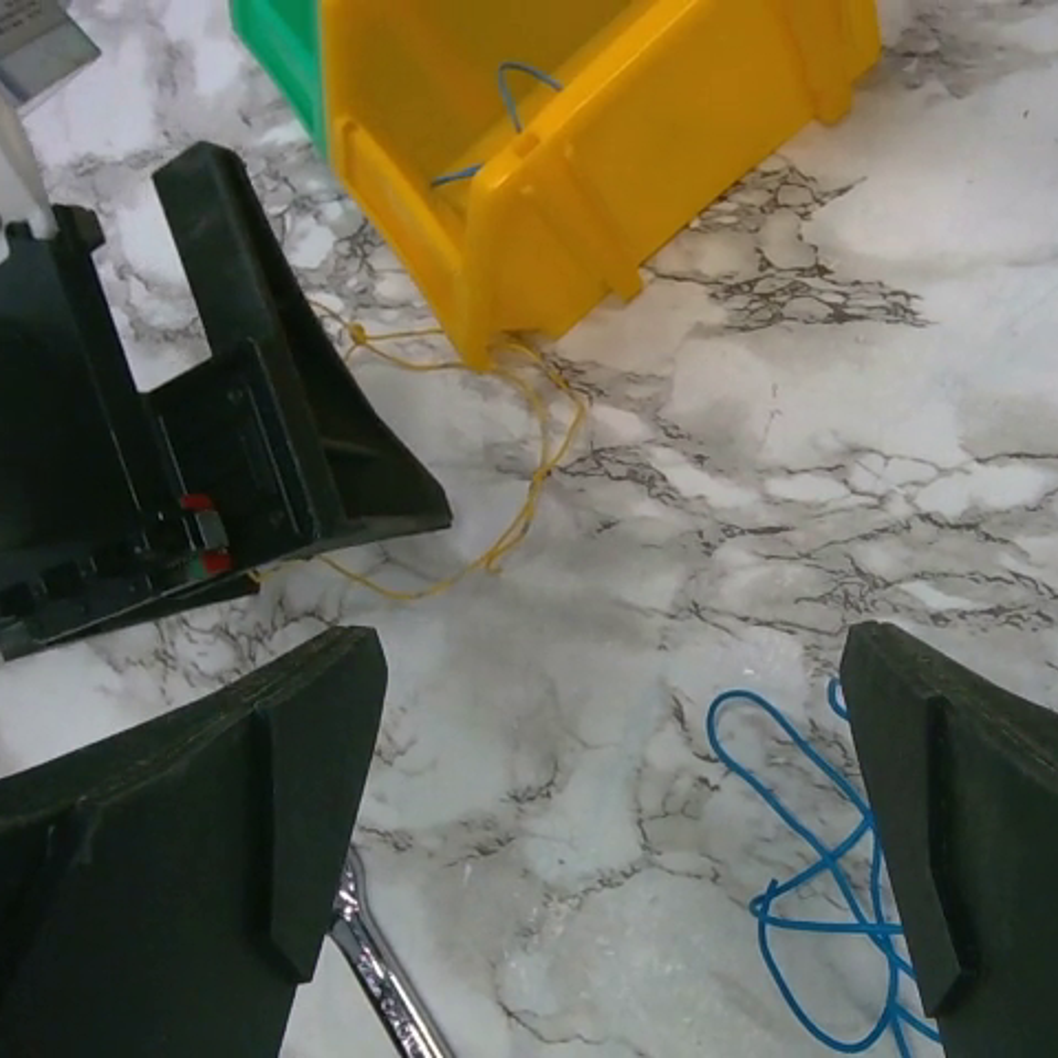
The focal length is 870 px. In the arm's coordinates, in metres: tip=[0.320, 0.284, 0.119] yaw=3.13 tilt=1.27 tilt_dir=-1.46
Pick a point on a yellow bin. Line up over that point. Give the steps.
Yellow bin: at (679, 93)
Where the gripper would land: (759, 730)
Offset right in the picture ≈ 0.003 m
Offset up in the picture ≈ 0.168 m
Picture right, in the arm's axes = (cos(yaw), sin(yaw)) = (cos(3.13), sin(3.13)) = (-1.000, 0.012)
Picture up, in the arm's axes = (-sin(yaw), cos(yaw)) = (-0.012, -1.000)
Move = offset right × picture right + offset up × picture up = 0.003 × (-1.000, 0.012) + 0.168 × (-0.012, -1.000) = (-0.005, -0.168) m
Target = tip + move = (0.320, 0.284) + (-0.005, -0.168) = (0.315, 0.116) m
Distance to move = √((-0.005)² + (-0.168)²) = 0.168 m
Lined up already (within 0.02 m)? 0.168 ≥ 0.02, so no
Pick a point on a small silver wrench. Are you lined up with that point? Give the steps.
Small silver wrench: at (358, 935)
Where the gripper would land: (759, 730)
Offset right in the picture ≈ -0.127 m
Offset up in the picture ≈ -0.054 m
Picture right, in the arm's axes = (cos(yaw), sin(yaw)) = (cos(3.13), sin(3.13)) = (-1.000, 0.012)
Picture up, in the arm's axes = (-sin(yaw), cos(yaw)) = (-0.012, -1.000)
Move = offset right × picture right + offset up × picture up = -0.127 × (-1.000, 0.012) + (-0.054) × (-0.012, -1.000) = (0.128, 0.052) m
Target = tip + move = (0.320, 0.284) + (0.128, 0.052) = (0.448, 0.336) m
Distance to move = √(0.128² + 0.052²) = 0.138 m
Lined up (within 0.02 m)? 0.138 ≥ 0.02, so no
